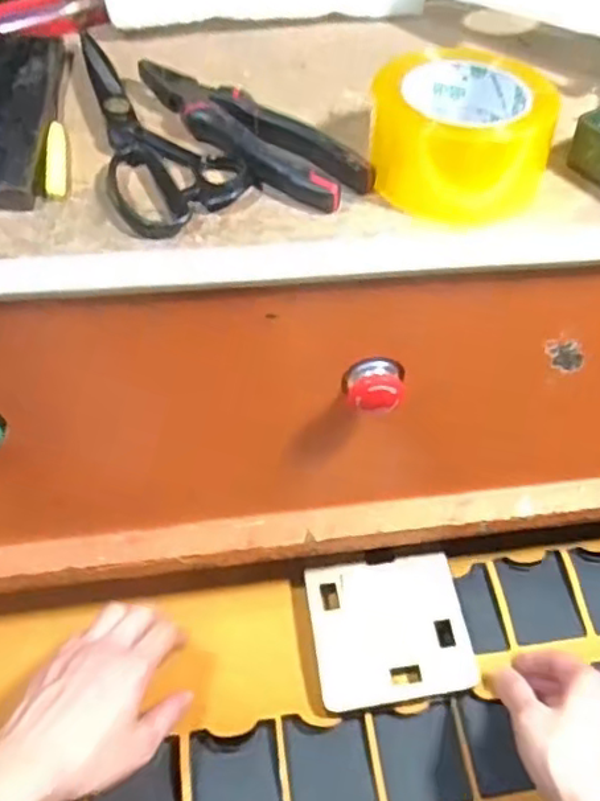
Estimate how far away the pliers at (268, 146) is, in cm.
49.2
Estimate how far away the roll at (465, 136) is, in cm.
48.2
